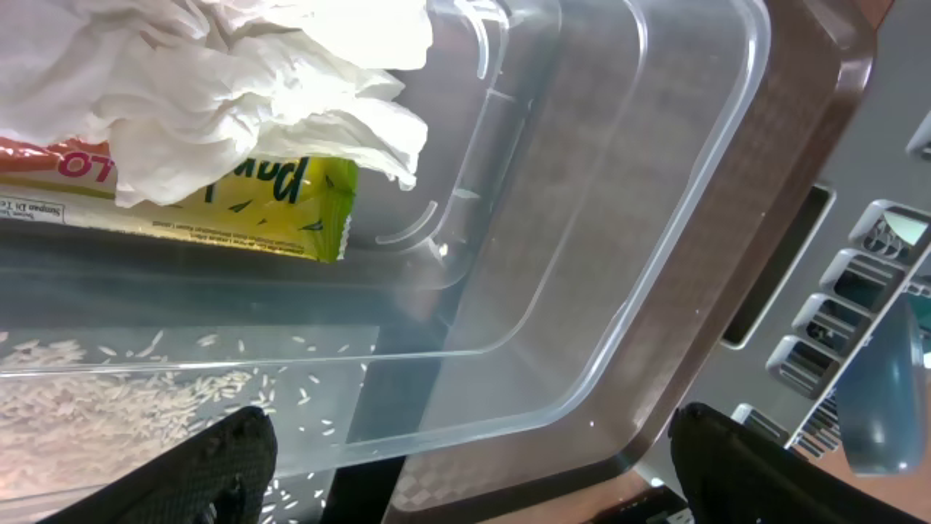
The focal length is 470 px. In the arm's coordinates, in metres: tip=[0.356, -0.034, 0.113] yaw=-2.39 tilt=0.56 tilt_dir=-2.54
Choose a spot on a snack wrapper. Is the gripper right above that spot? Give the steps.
Snack wrapper: at (277, 208)
Where the gripper would land: (330, 245)
Gap right in the image ≈ -0.014 m
Gap up in the image ≈ 0.014 m
Image right, in the arm's axes = (cos(yaw), sin(yaw)) = (cos(-2.39), sin(-2.39)) = (-0.731, -0.683)
Image up, in the arm's axes = (-sin(yaw), cos(yaw)) = (0.683, -0.731)
Move = gap right × image right + gap up × image up = -0.014 × (-0.731, -0.683) + 0.014 × (0.683, -0.731) = (0.020, -0.001) m
Target = tip + move = (0.356, -0.034) + (0.020, -0.001) = (0.376, -0.035) m
Length of the move = √(0.020² + (-0.001)²) = 0.02002 m
Lined up (within 0.02 m)? 0.02002 ≥ 0.02, so no
